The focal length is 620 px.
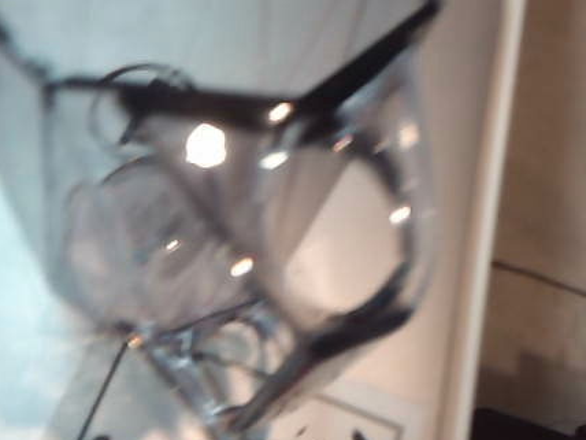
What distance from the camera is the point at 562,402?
3.364 feet

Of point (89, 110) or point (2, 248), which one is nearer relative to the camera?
point (89, 110)

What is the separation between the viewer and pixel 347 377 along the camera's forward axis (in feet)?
0.568

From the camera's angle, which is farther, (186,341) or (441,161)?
(441,161)

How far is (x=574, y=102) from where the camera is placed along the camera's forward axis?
1386mm

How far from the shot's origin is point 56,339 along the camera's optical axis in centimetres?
16.3

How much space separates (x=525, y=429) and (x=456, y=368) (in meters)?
0.733

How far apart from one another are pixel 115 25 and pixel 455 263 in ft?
0.475

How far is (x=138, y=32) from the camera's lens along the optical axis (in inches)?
8.79

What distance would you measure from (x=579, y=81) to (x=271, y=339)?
145.6cm

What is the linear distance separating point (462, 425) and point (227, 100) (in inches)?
5.50

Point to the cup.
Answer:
(199, 84)

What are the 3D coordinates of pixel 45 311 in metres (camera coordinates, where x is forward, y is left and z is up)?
(0.166, 0.066, -0.024)

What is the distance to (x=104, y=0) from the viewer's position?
0.748 ft

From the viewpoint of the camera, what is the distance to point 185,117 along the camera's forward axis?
0.252 ft

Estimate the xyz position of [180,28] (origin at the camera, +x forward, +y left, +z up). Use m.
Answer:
(0.228, 0.042, 0.071)

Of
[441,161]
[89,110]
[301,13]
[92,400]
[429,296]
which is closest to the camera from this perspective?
[89,110]

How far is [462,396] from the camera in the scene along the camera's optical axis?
0.187 metres
